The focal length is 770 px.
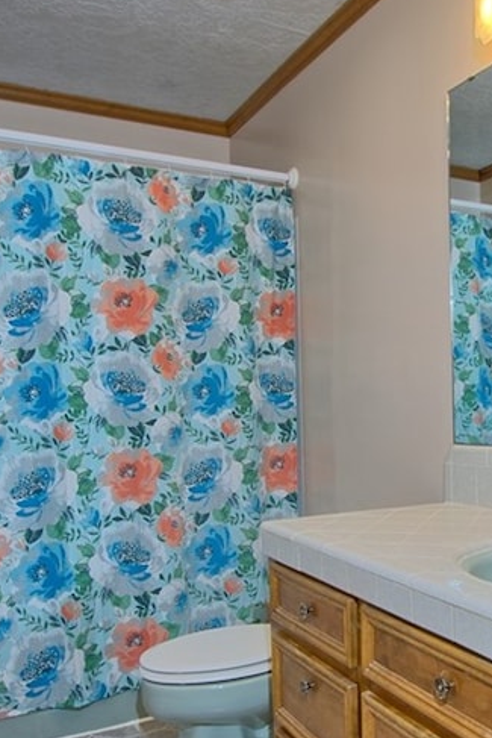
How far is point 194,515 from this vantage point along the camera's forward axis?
279 cm

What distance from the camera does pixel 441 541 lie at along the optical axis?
4.99 feet

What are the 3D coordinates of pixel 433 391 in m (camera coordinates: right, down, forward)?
(0.52, 0.06, 2.12)

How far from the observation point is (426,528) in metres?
1.68

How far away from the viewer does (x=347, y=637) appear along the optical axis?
1439 mm

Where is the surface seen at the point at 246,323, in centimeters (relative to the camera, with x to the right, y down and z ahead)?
(1, -15, 291)

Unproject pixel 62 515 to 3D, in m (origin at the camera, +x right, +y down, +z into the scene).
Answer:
(-0.61, 0.50, 2.62)

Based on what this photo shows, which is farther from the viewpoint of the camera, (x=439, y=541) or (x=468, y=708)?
(x=439, y=541)

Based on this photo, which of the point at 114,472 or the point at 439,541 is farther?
the point at 114,472

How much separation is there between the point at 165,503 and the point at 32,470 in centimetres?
46

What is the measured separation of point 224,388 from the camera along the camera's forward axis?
2.86m

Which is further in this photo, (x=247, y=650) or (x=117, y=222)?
(x=117, y=222)

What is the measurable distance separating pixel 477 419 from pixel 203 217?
4.40 feet

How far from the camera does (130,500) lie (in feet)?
8.87

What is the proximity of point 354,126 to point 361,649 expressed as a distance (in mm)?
1700

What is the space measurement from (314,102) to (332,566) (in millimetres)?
1820

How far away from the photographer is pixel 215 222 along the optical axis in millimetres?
2891

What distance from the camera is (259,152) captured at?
10.7 feet

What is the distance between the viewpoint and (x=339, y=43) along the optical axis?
263 cm

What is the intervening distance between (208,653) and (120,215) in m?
1.47

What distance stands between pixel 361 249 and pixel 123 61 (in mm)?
1112

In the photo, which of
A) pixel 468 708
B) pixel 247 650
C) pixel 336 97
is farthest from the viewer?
pixel 336 97

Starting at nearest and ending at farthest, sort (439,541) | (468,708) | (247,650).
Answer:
1. (468,708)
2. (439,541)
3. (247,650)
